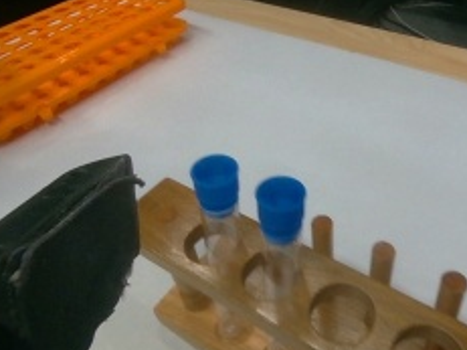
A vertical line starts at the photo's centre and slides sideways. To cross the orange rack located at (49, 57) before reaching a side edge, which way should it slide, left or right? left
Would the blue cap located at (282, 193) fit inside a box that only just holds the orange rack located at (49, 57)? yes
Sliding the orange rack located at (49, 57) straight sideways out of the frame, which way is the shorter trip, right or left? left
